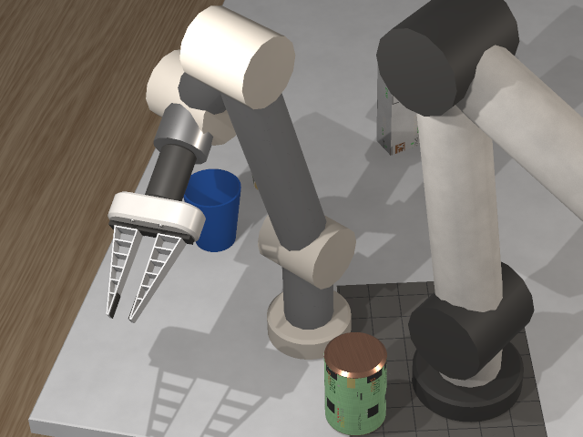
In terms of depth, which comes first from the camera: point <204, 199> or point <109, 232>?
point <204, 199>
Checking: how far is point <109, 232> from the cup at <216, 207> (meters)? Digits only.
1.40
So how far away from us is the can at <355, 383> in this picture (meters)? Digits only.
1.80
